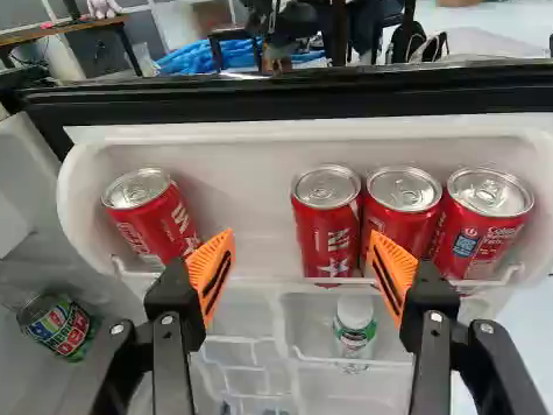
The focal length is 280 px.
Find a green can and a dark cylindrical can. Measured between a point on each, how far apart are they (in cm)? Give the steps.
Green can: at (51, 318), depth: about 37.6 cm
Dark cylindrical can: at (326, 194), depth: about 21.3 cm
Offset across the image: about 40.2 cm
Depth offset = 37.6 - 21.3 = 16.3 cm
Straight-line distance = sqrt(offset across the image^2 + depth offset^2) = sqrt(40.2^2 + 16.3^2) = 43.4 cm
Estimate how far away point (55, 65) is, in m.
2.502
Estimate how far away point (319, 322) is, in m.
0.374
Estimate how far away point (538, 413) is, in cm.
8.4
